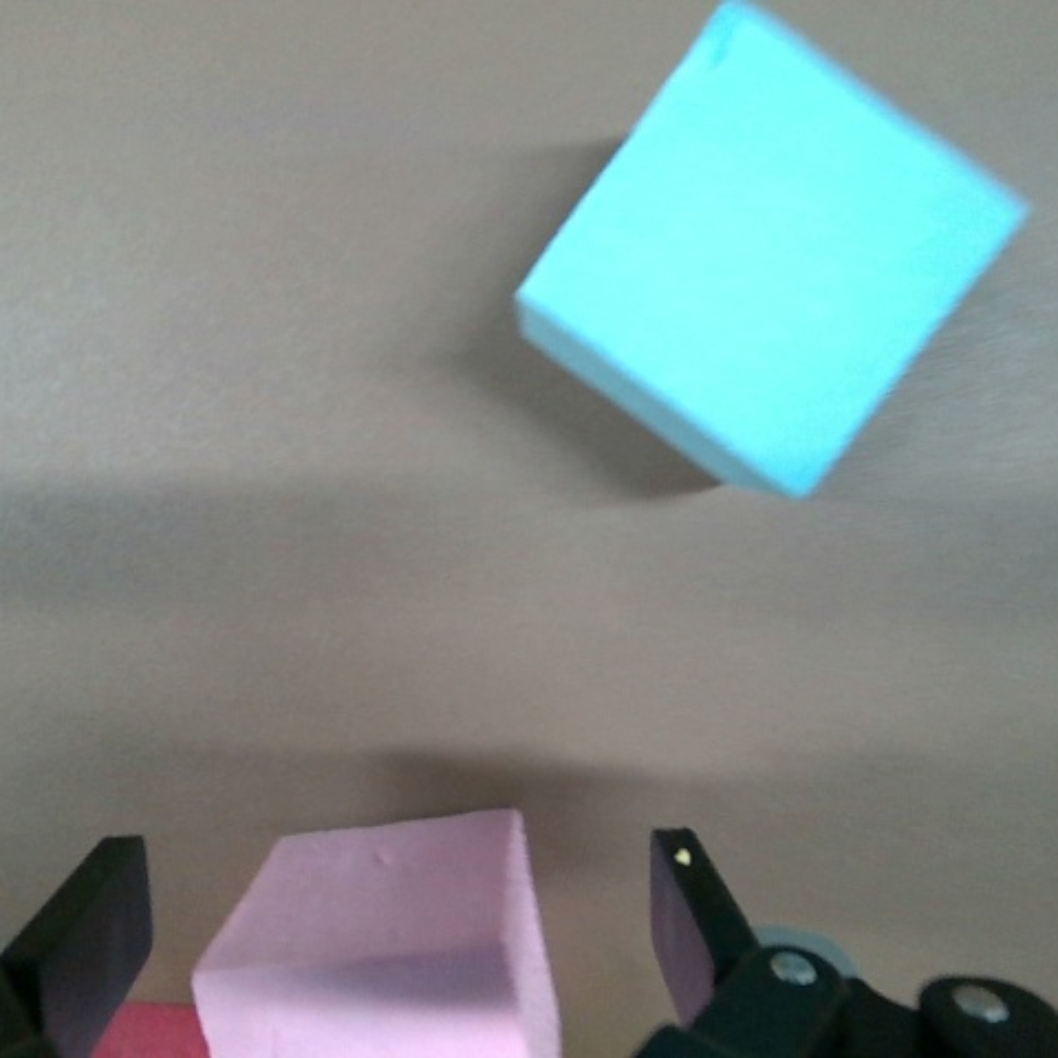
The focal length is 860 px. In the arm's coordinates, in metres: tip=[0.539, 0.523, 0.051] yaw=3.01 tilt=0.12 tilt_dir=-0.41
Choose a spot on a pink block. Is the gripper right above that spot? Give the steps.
Pink block: at (378, 942)
Going straight down, the gripper lands at: (438, 751)
Error right in the image ≈ -0.003 m
Error up in the image ≈ -0.015 m
Image right, in the arm's axes = (cos(yaw), sin(yaw)) = (cos(3.01), sin(3.01)) = (-0.991, 0.131)
Image up, in the arm's axes = (-sin(yaw), cos(yaw)) = (-0.131, -0.991)
Move = error right * image right + error up * image up = -0.003 * (-0.991, 0.131) + (-0.015) * (-0.131, -0.991) = (0.005, 0.014) m
Goal = tip + move = (0.539, 0.523) + (0.005, 0.014) = (0.544, 0.537) m
Length of the move = sqrt(0.005^2 + 0.014^2) = 0.015 m
Lined up (within 0.02 m)? 0.015 < 0.02, so yes
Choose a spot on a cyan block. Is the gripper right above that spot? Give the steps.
Cyan block: at (779, 236)
Going straight down, the gripper lands at: (438, 751)
Error right in the image ≈ 0.066 m
Error up in the image ≈ 0.110 m
Image right, in the arm's axes = (cos(yaw), sin(yaw)) = (cos(3.01), sin(3.01)) = (-0.991, 0.131)
Image up, in the arm's axes = (-sin(yaw), cos(yaw)) = (-0.131, -0.991)
Move = error right * image right + error up * image up = 0.066 * (-0.991, 0.131) + 0.110 * (-0.131, -0.991) = (-0.080, -0.100) m
Goal = tip + move = (0.539, 0.523) + (-0.080, -0.100) = (0.459, 0.423) m
Length of the move = sqrt((-0.080)^2 + (-0.100)^2) = 0.128 m
Lined up (within 0.02 m)? 0.128 >= 0.02, so no
